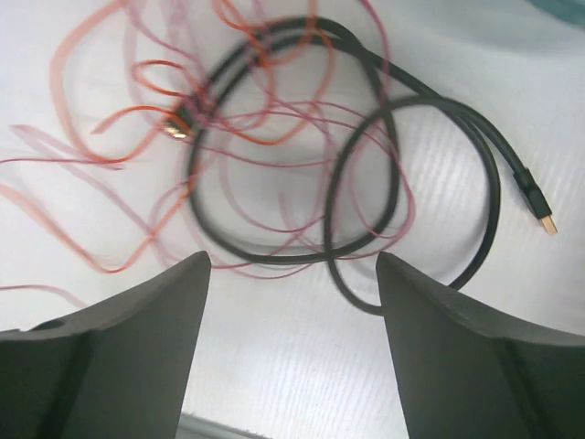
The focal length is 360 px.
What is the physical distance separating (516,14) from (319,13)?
3.92 inches

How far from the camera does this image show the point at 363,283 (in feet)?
0.743

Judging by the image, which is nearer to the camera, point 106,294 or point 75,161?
point 75,161

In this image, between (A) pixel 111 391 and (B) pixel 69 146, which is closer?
(A) pixel 111 391

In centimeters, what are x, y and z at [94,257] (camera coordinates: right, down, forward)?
(-14.2, 2.4, 25.3)

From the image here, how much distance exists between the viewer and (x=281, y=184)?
0.219 metres

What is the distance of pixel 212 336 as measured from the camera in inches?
10.01

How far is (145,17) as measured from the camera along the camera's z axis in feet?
0.679

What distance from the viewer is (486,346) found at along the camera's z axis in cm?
6.6

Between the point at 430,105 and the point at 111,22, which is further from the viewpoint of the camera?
the point at 111,22

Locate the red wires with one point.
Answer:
(57, 73)

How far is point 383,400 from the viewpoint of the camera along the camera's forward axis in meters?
0.245

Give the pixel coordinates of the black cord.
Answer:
[439, 99]

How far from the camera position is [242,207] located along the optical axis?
0.226m

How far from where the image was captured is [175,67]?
211 millimetres

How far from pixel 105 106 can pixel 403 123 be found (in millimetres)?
183

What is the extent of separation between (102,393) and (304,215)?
6.42 inches

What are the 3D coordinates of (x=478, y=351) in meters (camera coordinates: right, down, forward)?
(0.036, 0.025, 0.069)

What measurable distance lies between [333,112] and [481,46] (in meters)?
0.083
